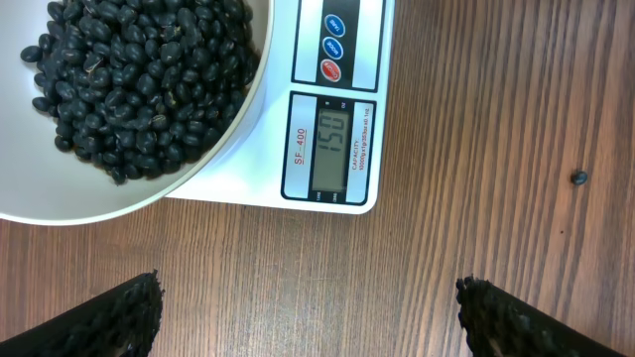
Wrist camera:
Measured from the camera, the point at 307,243 is 22.2 cm away.
In this image, the depth of the point at 193,119 is roughly 17.1 cm.
The point at 374,178 is at a depth of 20.6 cm.
From the lens, the point at 206,146 is about 17.9 cm away.
